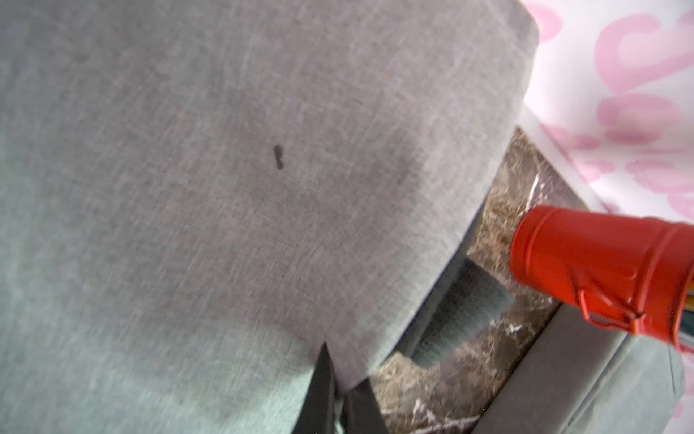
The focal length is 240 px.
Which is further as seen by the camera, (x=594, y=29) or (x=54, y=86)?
(x=594, y=29)

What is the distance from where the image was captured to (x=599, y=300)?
0.202 metres

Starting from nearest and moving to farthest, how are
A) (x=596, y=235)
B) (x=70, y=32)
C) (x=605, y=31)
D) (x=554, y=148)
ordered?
(x=70, y=32) → (x=605, y=31) → (x=596, y=235) → (x=554, y=148)

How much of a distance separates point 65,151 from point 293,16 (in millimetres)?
91

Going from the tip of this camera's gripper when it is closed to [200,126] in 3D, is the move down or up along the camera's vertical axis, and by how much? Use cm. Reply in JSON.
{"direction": "up", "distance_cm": 8.2}

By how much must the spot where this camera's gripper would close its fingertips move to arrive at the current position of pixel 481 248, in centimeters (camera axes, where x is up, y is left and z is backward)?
(2.0, -14.4, -15.2)

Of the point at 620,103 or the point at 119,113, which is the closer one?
the point at 119,113

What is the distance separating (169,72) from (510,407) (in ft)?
1.370

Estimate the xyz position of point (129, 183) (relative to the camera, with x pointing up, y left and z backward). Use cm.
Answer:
(1.1, 7.6, -8.8)

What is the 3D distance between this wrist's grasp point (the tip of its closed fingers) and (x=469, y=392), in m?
0.281

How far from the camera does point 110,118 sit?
8.7 centimetres

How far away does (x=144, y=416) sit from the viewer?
97mm

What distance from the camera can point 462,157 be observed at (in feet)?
0.289

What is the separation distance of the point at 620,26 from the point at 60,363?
1.147ft

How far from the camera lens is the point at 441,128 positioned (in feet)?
0.285

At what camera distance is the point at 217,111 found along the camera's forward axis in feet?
0.298

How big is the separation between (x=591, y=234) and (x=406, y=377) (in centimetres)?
20.6

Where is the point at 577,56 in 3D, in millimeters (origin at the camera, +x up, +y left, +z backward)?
(123, -195, -199)

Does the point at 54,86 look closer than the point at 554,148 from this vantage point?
Yes

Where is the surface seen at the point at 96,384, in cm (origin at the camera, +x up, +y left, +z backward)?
(-5.7, 8.8, -8.8)

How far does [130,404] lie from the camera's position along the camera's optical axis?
9.4 centimetres

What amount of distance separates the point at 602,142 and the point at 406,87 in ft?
1.046

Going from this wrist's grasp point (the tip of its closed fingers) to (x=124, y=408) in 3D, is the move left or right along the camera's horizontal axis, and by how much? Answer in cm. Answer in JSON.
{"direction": "left", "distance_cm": 8.3}

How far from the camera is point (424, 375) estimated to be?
24.9cm

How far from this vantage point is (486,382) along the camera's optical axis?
0.293 metres

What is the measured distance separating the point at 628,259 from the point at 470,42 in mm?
223

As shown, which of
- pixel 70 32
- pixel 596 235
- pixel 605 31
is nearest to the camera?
pixel 70 32
